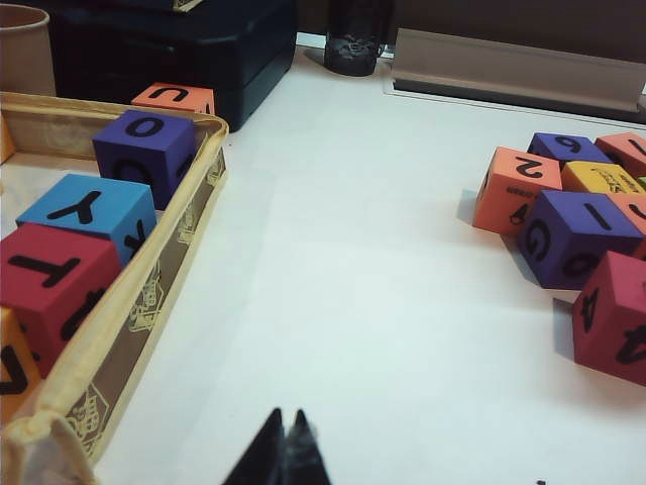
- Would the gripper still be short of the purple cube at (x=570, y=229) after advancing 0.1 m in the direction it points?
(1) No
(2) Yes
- 2
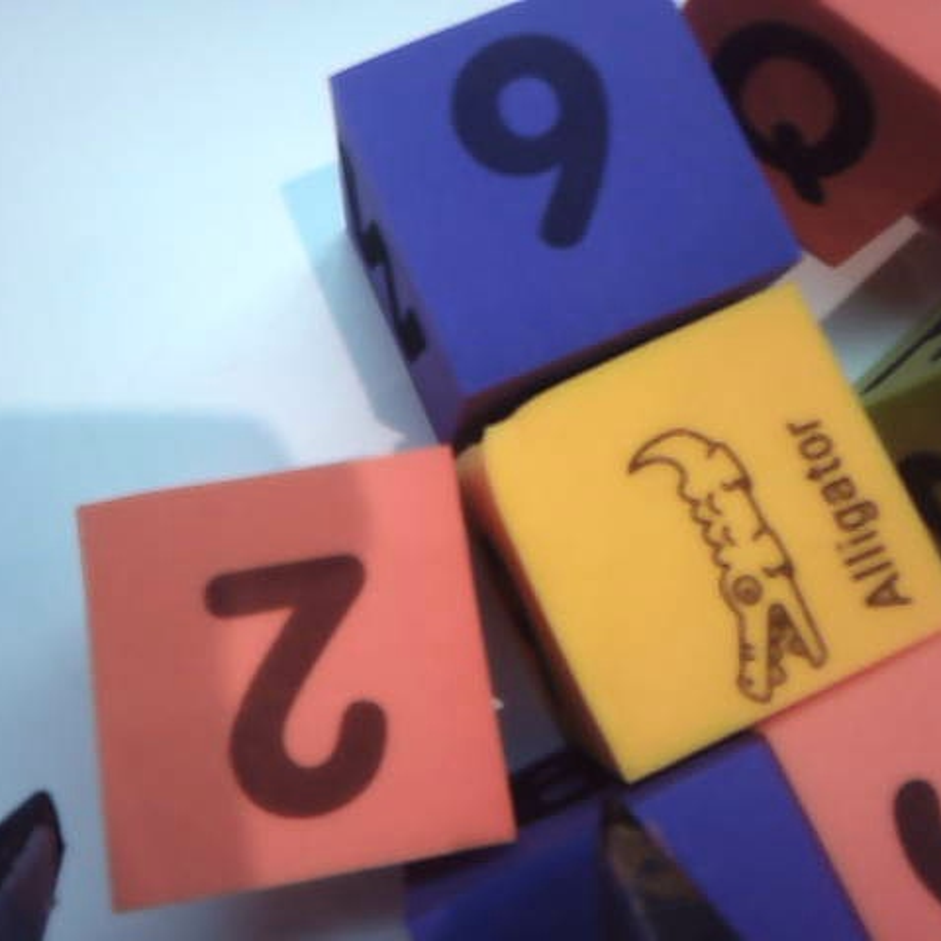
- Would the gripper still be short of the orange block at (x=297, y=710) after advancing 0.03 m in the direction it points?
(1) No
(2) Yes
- 1
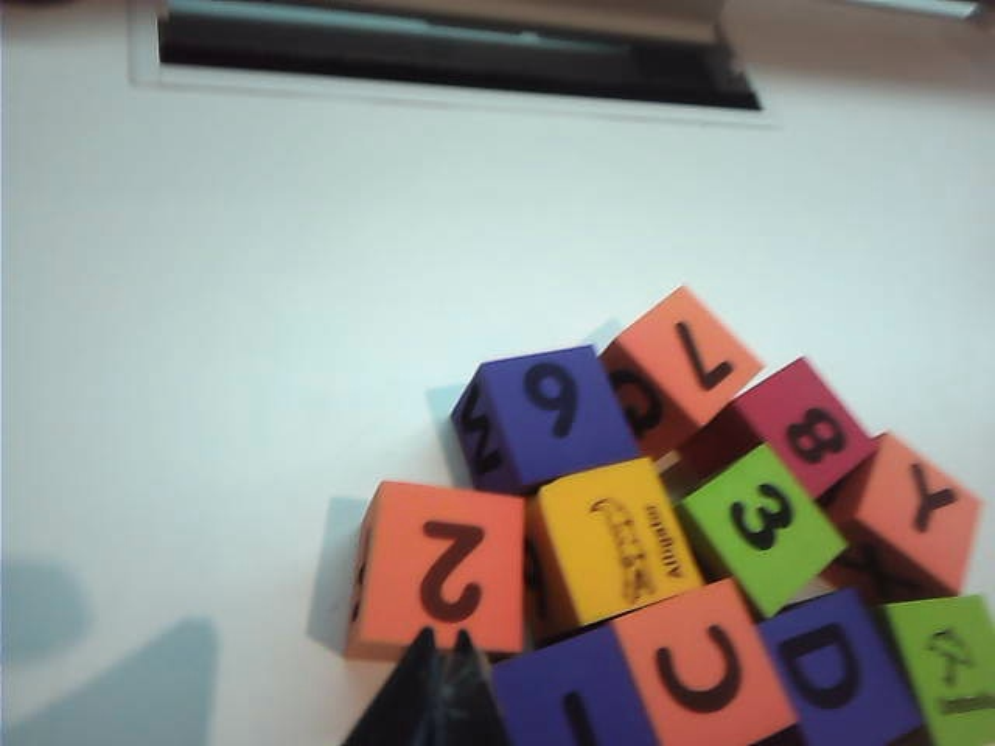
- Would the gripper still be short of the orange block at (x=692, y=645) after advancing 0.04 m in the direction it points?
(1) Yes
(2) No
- 1
